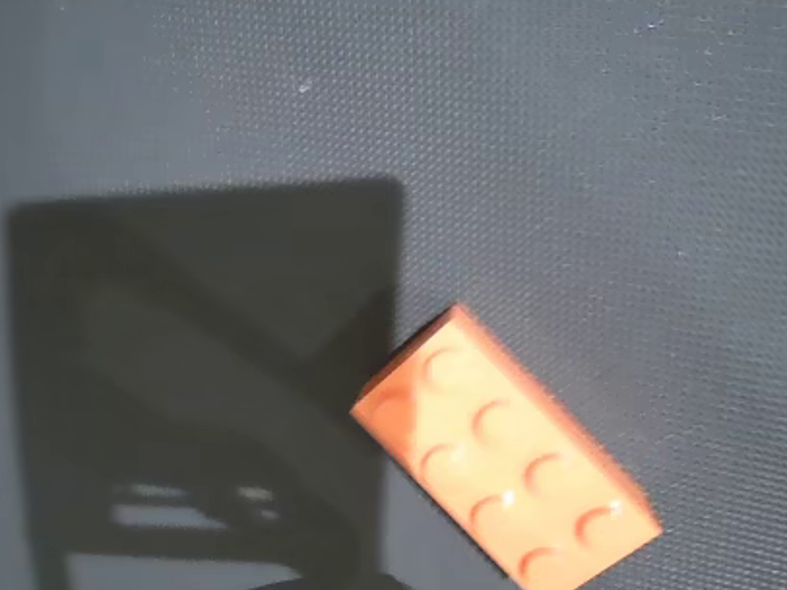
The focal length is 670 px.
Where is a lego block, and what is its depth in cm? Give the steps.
Pixel: (456, 408)
Edge pixels: (400, 353), (608, 565)
Span in pixels = √((608 - 400)² + (565 - 353)²) = 297 px
True span ≈ 3.4 cm
Depth = focal length × true span / span in pixels = 670 × 3.4 / 297 = 7.7 cm
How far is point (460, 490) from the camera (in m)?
0.078
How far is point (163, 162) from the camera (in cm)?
9.3
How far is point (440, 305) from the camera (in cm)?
8.6
